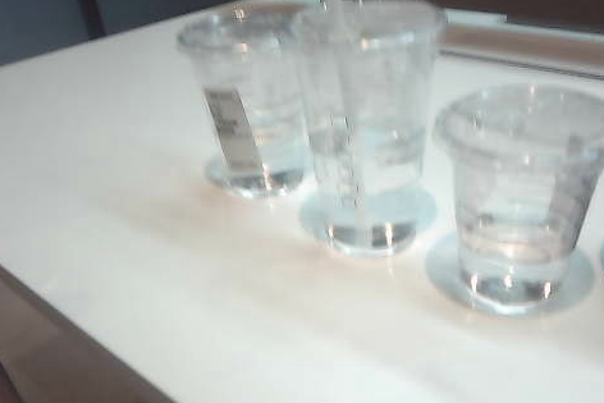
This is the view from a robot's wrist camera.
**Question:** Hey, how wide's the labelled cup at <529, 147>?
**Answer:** That'd be about 78 mm.

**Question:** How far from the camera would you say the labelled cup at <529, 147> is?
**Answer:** Looks like 271 mm.

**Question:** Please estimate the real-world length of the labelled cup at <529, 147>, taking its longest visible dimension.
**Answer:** Maybe 113 mm.

